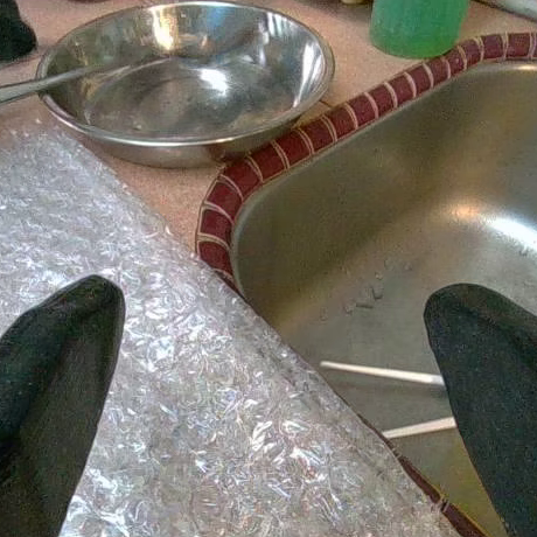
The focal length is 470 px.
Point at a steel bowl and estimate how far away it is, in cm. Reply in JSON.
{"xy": [202, 81], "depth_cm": 28.8}
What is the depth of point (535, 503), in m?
0.068
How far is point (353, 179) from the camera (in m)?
0.308
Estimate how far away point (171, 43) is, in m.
0.298
